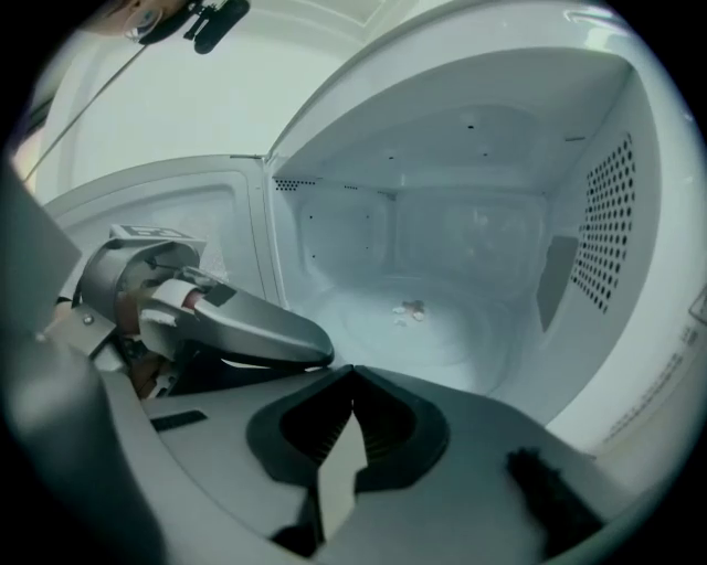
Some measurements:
Q1. Could you estimate how far the surface at (211, 192) is from the camera?
A1. 145 millimeters

Q2. I need the actual distance from the surface at (211, 192) to the surface at (411, 292), not the on-screen one.
A2. 313 millimeters

Q3. Is the surface at (417, 384) farther from the camera than the surface at (322, 273), or is it the other way around?
A3. the surface at (322, 273)

Q4. Report the depth value at the surface at (411, 292).
A4. 267 millimeters

Q5. What distance is the surface at (465, 317) from the camera at?
A5. 201 millimeters

Q6. Please report the distance between the lens and the surface at (302, 247).
A6. 248 millimeters

Q7. Tell me the distance from the viewpoint to the surface at (292, 294).
A7. 243 millimeters

